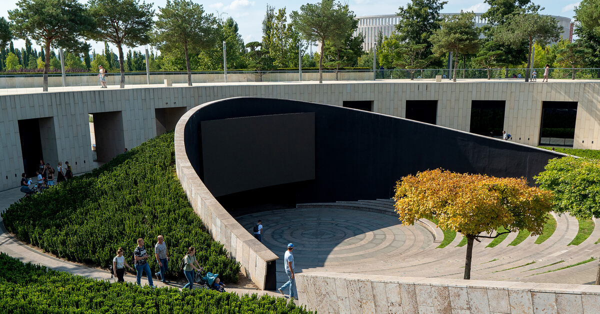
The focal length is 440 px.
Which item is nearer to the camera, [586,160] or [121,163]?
[586,160]

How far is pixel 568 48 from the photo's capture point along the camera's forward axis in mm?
43375

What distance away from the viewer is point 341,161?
2788cm

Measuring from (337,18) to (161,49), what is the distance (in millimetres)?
14910

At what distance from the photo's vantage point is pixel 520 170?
22328mm

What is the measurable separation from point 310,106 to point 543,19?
2565 cm

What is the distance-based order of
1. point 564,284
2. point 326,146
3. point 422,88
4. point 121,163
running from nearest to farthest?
point 564,284 < point 121,163 < point 326,146 < point 422,88

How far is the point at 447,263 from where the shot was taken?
54.3 feet

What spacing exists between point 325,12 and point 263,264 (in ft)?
103

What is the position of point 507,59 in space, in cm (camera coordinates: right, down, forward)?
(2028, -949, 4269)

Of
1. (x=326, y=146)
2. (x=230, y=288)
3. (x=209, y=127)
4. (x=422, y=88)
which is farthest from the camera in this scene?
(x=422, y=88)

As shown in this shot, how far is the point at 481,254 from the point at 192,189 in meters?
11.3

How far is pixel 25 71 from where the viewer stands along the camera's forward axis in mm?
48250

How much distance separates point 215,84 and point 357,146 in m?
14.7

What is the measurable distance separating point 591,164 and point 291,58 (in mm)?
51432

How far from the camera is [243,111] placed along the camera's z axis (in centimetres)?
2514

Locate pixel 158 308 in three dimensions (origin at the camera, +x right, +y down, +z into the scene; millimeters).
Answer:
(-2581, 2773, 7992)

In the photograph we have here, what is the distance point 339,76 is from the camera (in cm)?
4091

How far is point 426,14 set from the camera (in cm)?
4956

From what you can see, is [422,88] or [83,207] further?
[422,88]

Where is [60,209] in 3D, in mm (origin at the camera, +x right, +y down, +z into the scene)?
(-7740, 1690, 14148)

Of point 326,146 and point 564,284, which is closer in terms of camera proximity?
point 564,284

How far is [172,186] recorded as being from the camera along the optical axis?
1471cm
